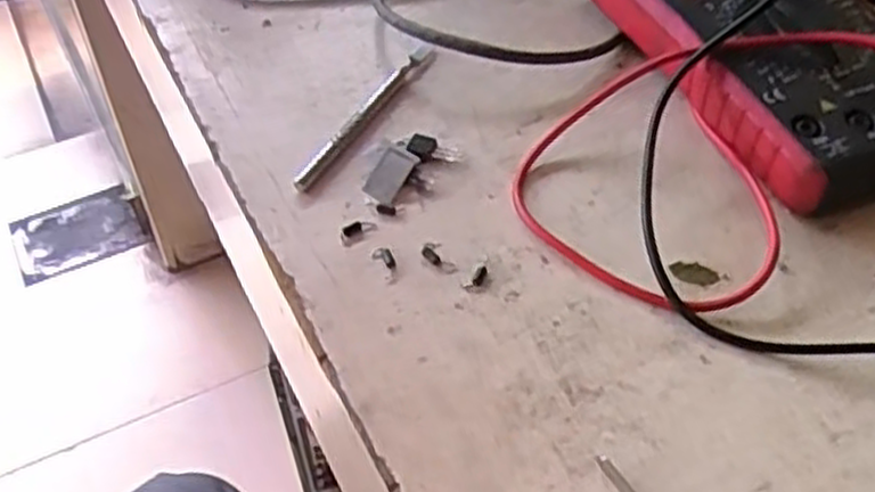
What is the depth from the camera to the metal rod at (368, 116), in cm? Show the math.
Edge pixels: (428, 46), (296, 189)
Actual size across the line of sight ≈ 7.3 cm
Size in pixels = sqrt((428 - 296)^2 + (189 - 46)^2) = 195 px
Focal length ≈ 900 px
Depth = focal length * actual size / size in pixels = 900 * 7.3 / 195 = 33.7 cm
